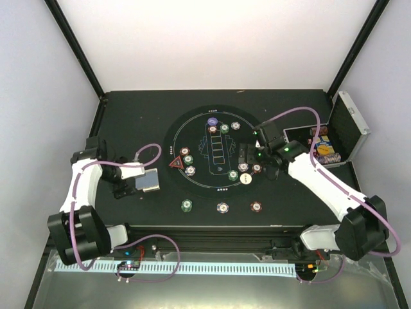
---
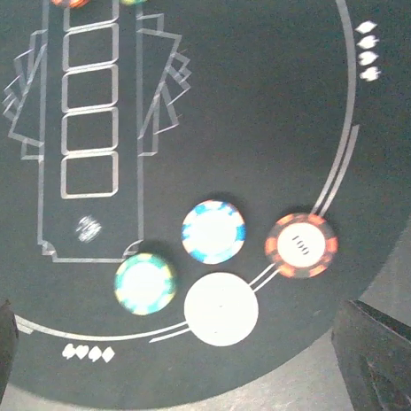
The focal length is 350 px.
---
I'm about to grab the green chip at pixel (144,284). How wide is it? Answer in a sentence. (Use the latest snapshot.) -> That'd be about 43mm.
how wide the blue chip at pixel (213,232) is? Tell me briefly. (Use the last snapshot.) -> Approximately 43mm.
